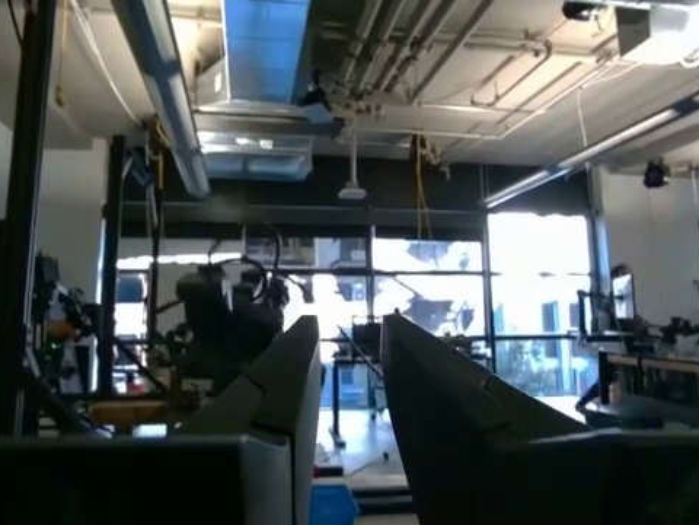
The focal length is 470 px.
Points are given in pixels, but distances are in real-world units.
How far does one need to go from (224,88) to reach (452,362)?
3573mm

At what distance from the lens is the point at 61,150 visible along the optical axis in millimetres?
3791

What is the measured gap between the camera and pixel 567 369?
4800 mm

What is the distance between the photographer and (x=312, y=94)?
351.0 cm

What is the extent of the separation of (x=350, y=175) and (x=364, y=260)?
34.40 inches

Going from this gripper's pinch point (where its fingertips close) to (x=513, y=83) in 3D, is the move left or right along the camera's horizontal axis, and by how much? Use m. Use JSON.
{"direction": "right", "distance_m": 1.308}

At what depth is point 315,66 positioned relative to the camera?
3.506 meters

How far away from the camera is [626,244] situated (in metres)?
4.892

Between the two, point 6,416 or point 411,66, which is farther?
point 411,66

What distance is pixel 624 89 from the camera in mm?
3961

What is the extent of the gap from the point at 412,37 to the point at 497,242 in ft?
8.248

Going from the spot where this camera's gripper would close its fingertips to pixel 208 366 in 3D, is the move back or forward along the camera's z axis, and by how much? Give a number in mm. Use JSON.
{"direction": "forward", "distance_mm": 360}

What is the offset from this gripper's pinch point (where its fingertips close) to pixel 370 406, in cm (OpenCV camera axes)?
(19.2, 136.1, 448.1)

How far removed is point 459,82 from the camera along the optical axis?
3828 millimetres

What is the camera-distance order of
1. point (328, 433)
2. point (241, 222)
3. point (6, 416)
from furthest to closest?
point (241, 222) > point (328, 433) > point (6, 416)

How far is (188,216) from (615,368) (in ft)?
13.033

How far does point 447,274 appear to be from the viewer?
491.4 centimetres

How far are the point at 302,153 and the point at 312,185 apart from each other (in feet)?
1.800

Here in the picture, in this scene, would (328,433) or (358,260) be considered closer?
(328,433)

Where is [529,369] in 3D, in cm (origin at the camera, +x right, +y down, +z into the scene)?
(175.0, 104.6, 476.1)

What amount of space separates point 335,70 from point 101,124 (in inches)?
81.29

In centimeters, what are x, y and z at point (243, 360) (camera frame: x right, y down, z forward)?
(-11.6, 10.7, 51.1)

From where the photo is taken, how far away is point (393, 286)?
15.889 feet

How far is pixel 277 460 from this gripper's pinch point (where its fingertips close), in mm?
62

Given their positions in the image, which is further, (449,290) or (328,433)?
(449,290)

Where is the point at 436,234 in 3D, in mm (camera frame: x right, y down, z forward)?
(888, -296, 4988)

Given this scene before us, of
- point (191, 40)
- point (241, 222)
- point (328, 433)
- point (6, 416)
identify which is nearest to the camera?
point (6, 416)
